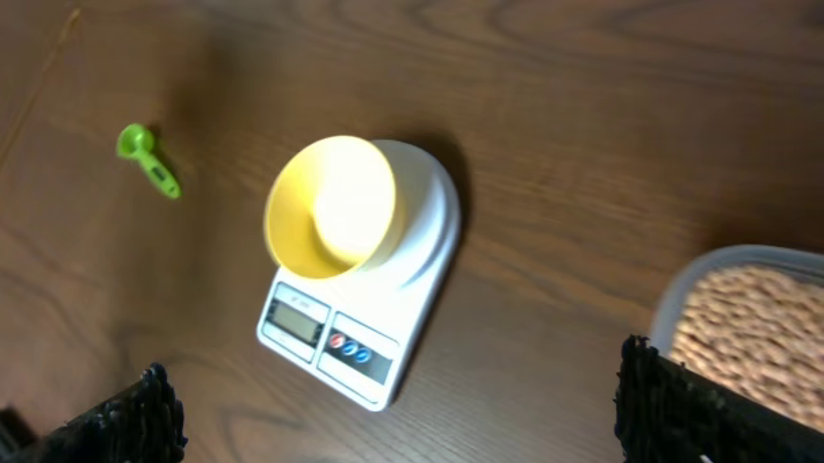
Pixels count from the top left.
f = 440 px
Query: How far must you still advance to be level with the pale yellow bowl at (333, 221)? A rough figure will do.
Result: 28 centimetres
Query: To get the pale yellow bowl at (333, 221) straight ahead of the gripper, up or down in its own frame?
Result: down
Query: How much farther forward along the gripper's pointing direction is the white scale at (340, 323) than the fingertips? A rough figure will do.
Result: 25 centimetres
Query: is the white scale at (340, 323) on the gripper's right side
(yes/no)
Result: no
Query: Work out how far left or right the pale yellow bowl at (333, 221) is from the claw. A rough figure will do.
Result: left by 5 centimetres
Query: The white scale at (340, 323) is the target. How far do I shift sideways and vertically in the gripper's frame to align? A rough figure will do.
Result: left by 4 centimetres, then down by 15 centimetres
